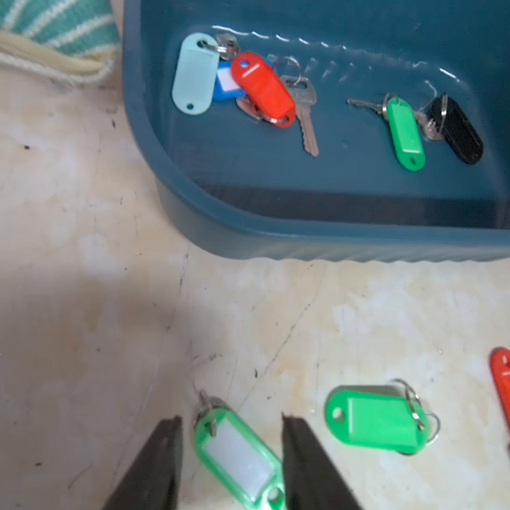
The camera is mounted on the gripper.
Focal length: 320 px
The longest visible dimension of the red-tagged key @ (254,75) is 4.9 cm.
